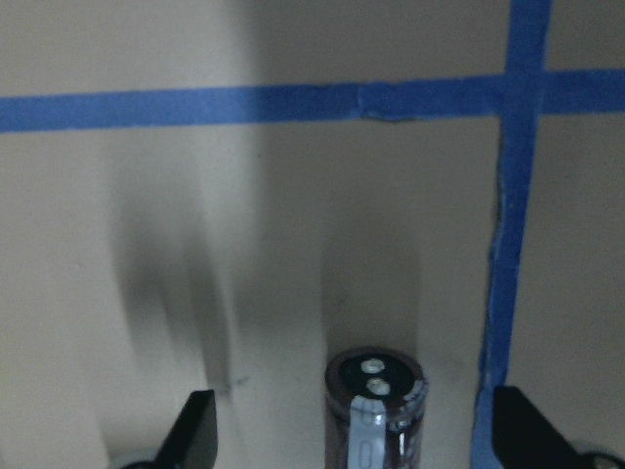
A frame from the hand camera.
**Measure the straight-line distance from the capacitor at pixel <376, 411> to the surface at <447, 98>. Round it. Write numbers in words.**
Three inches.

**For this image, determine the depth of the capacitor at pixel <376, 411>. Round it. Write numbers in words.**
Five inches.

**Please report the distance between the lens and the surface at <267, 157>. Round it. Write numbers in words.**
Five inches.

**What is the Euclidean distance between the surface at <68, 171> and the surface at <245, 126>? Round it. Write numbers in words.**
Two inches.

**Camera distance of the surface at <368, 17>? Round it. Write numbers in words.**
Five inches.

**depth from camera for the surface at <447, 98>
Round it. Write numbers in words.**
Five inches.

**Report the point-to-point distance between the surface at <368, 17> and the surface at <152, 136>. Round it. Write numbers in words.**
Three inches.

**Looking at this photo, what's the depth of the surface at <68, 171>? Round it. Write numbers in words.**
Five inches.

